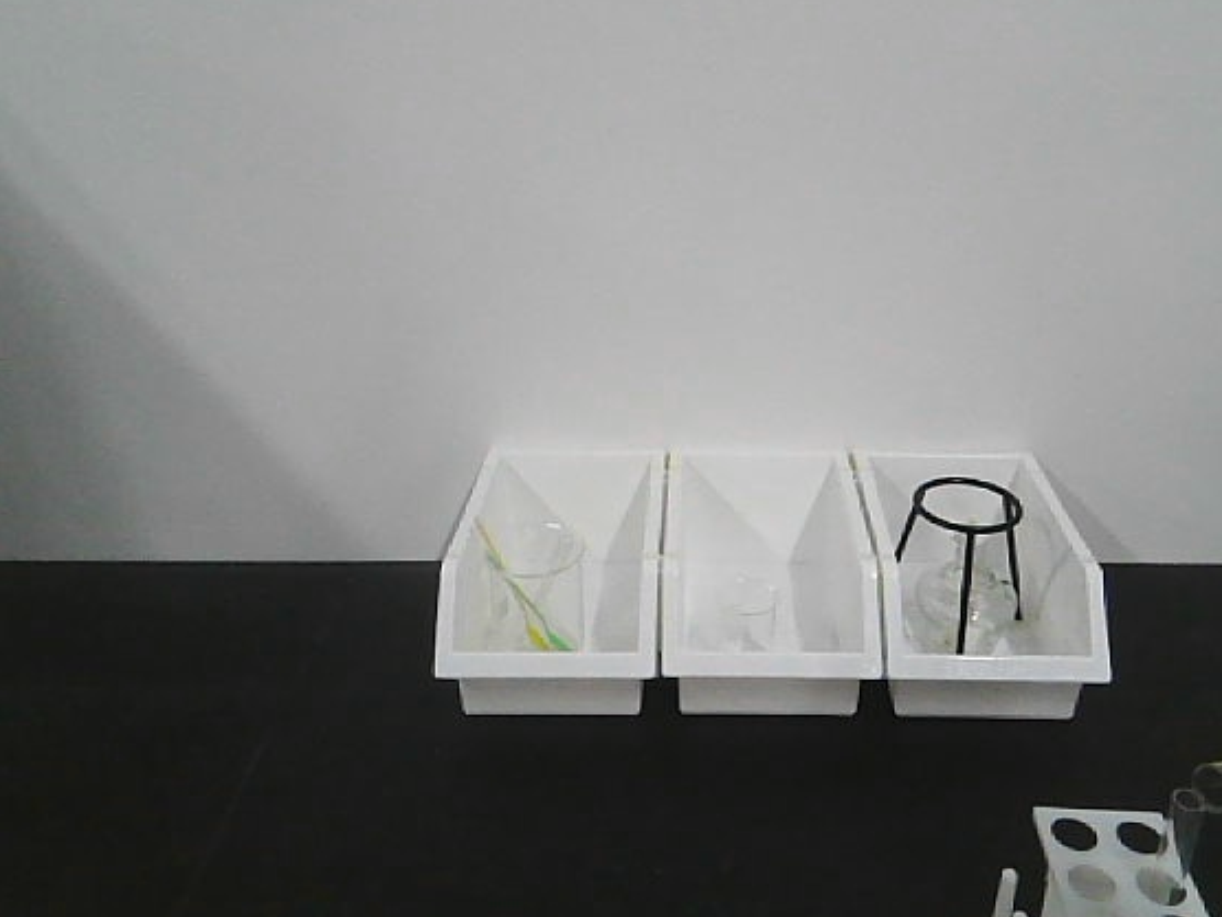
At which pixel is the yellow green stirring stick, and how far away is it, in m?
(541, 632), 0.866 m
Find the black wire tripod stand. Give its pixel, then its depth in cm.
(917, 511), 92.7 cm
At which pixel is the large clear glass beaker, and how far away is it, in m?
(532, 570), 0.960 m
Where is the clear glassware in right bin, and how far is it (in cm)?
(961, 599), 85.5 cm
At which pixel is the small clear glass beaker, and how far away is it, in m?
(746, 601), 0.904 m
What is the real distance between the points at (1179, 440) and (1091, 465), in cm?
7.7
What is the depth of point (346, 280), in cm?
87.6
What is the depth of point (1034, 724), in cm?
78.9
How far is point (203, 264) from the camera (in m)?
0.879
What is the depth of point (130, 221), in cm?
85.7
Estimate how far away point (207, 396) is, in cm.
92.5
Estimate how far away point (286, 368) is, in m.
0.910
